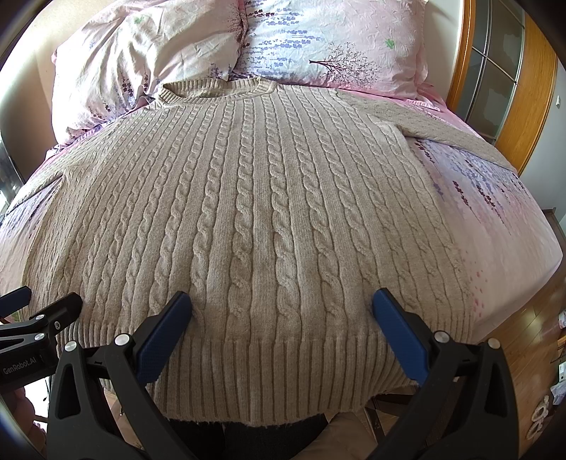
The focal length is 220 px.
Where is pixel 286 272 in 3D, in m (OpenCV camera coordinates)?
(0.003, 0.026, 0.130)

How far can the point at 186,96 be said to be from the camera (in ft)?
1.091

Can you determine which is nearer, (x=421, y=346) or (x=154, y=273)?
(x=421, y=346)

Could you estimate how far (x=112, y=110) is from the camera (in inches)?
12.32

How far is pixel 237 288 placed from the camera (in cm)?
12.4

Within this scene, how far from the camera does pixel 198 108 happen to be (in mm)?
302

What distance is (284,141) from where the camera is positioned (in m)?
0.221

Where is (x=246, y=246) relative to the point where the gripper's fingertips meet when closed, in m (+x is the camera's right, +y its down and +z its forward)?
(-0.025, -0.025, 0.013)

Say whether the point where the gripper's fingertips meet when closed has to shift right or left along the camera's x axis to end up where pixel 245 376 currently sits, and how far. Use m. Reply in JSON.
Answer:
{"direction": "left", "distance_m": 0.020}

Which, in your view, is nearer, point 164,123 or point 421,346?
point 421,346

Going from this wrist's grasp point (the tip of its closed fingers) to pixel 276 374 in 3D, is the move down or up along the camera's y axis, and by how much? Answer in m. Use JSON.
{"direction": "down", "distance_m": 0.039}

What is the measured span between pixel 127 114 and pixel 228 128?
32.4 centimetres

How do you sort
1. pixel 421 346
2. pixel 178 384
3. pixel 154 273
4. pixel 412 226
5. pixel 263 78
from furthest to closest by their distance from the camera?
pixel 263 78, pixel 412 226, pixel 154 273, pixel 178 384, pixel 421 346

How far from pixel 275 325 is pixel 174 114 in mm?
350

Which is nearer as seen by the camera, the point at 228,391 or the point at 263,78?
the point at 228,391

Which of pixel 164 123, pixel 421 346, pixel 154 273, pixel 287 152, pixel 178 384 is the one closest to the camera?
pixel 421 346

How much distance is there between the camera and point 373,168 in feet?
0.630

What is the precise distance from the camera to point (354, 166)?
0.632ft

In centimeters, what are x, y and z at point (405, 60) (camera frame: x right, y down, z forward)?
(26.1, -35.7, 30.0)

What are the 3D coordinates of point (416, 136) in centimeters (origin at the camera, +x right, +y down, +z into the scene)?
(19.6, -13.4, 25.2)

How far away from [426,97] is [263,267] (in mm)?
634

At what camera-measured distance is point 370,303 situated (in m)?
0.115

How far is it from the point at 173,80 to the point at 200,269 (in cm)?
38.5

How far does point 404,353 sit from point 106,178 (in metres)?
0.308

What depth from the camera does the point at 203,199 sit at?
0.169 m

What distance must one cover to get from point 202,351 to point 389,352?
0.343 ft

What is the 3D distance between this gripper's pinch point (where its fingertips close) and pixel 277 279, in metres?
0.008
